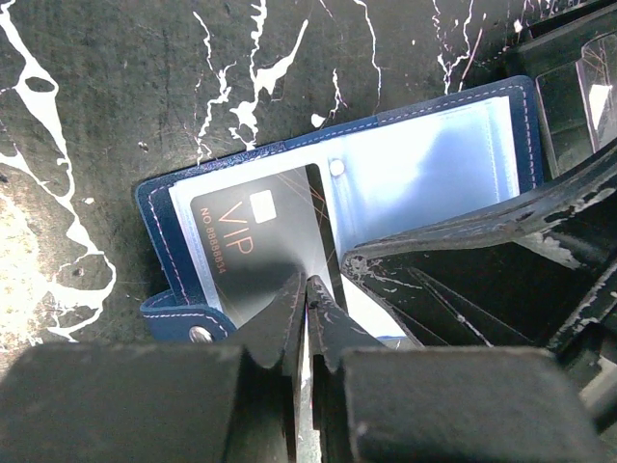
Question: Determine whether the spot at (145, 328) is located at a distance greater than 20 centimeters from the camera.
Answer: nope

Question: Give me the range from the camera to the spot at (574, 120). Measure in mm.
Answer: Its depth is about 171 millimeters.

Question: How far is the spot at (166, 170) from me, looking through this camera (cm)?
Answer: The spot at (166, 170) sits about 13.5 centimeters away.

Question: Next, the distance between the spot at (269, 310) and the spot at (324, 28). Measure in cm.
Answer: Just about 11.9 centimeters.

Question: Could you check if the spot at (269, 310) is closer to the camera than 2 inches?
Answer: nope

